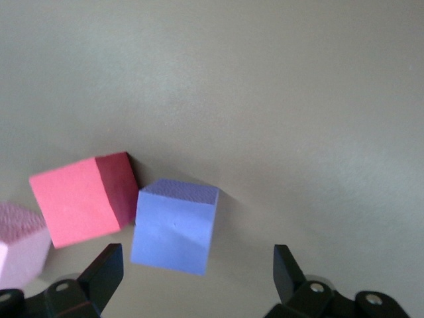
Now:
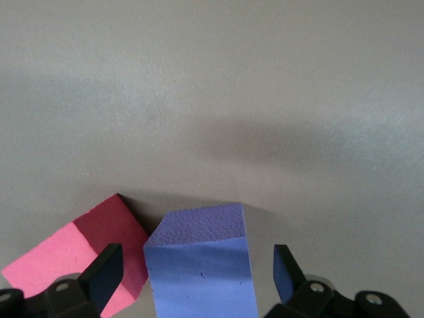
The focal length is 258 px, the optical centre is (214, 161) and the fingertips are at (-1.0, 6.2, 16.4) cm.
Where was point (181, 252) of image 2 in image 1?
[165, 204]
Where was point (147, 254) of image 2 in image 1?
[140, 197]
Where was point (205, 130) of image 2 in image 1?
[209, 124]
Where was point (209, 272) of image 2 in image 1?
[180, 224]
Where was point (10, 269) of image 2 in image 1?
[36, 178]
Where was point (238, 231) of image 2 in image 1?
[210, 201]
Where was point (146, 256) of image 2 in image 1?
[139, 198]
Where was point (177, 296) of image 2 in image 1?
[152, 235]
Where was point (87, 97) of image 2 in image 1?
[127, 72]
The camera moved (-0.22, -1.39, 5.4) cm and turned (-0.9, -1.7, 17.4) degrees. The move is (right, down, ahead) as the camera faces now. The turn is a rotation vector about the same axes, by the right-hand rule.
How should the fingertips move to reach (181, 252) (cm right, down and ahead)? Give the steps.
Same point in image 1: (165, 204)
Lens distortion: small
With the camera's turn undone = (165, 204) rotated by (0.9, 1.7, -17.4) degrees = (187, 211)
Parallax in y = 211 − 252 = -41 px
Pixels from centre = 211 − 161 = 50 px
Depth = (focal length × move down − pixels from centre × move ahead) / parallax = (258 × (-1.39) − 50 × 5.4) / (-41) = (-358.62 − 270) / (-41) = -628.62 / (-41) = 15.3 cm
Right of the camera = (x − centre x) × depth / focal length = (181 − 214) × 15.3 / 258 = -2.0 cm
Down from the camera = (y − centre y) × depth / focal length = (252 − 161) × 15.3 / 258 = 5.4 cm
Offset = (right, down, depth) − fingertips = (-2.0, 5.4, 15.3) − (-1.0, 6.2, 16.4) = (-1.0, -0.8, -1.1) cm
Between the fingers? yes
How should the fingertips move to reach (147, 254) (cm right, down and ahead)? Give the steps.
Same point in image 1: (140, 197)
Lens distortion: small
With the camera's turn undone = (140, 197) rotated by (0.9, 1.7, -17.4) degrees = (162, 212)
Parallax in y = 212 − 254 = -42 px
Pixels from centre = 212 − 161 = 51 px
Depth = (focal length × move down − pixels from centre × move ahead) / parallax = (258 × (-1.39) − 51 × 5.4) / (-42) = (-358.62 − 275.4) / (-42) = -634.02 / (-42) = 15.1 cm
Right of the camera = (x − centre x) × depth / focal length = (147 − 214) × 15.1 / 258 = -3.9 cm
Down from the camera = (y − centre y) × depth / focal length = (254 − 161) × 15.1 / 258 = 5.4 cm
Offset = (right, down, depth) − fingertips = (-3.9, 5.4, 15.1) − (-1.0, 6.2, 16.4) = (-2.9, -0.8, -1.3) cm
Between the fingers? maybe
